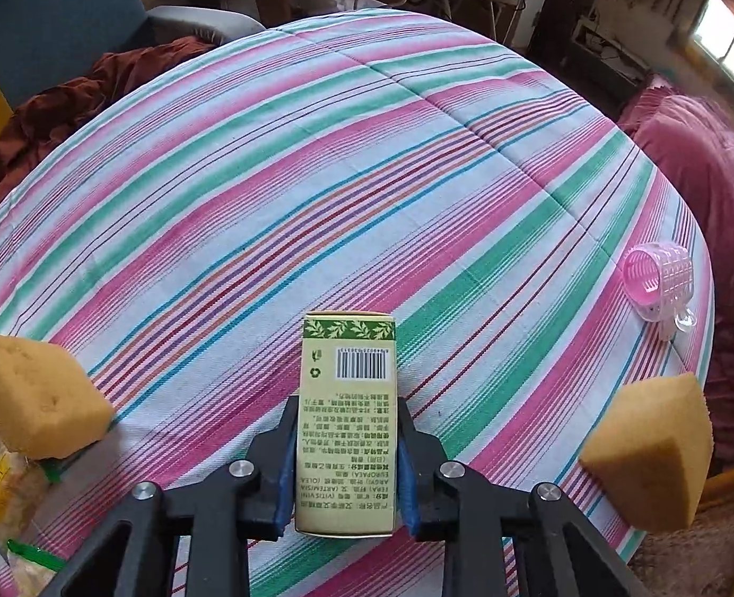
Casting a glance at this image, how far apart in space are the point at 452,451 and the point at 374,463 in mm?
46

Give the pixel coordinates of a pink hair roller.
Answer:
(662,280)

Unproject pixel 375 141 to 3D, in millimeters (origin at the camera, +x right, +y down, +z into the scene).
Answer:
(7, -98, 188)

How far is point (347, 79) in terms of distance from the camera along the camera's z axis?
220 millimetres

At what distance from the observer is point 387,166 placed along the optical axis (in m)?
0.179

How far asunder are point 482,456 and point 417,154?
0.550 feet

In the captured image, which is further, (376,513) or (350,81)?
(350,81)

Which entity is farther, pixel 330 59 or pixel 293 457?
pixel 330 59

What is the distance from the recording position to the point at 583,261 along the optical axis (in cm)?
16.4

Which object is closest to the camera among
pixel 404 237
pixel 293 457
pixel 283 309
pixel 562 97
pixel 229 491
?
pixel 229 491

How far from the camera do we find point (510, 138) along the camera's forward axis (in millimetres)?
206

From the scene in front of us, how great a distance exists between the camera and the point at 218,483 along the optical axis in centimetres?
6.5

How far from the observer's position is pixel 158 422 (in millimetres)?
112

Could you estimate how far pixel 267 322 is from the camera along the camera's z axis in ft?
0.443

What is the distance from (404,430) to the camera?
9.5 centimetres

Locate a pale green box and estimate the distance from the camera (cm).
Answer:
(346, 429), 9.1 cm

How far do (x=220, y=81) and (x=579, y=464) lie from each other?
36.2cm

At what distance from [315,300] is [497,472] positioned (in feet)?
0.354

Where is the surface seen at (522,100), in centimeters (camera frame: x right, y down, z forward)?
(14.8, -18.7, 23.9)
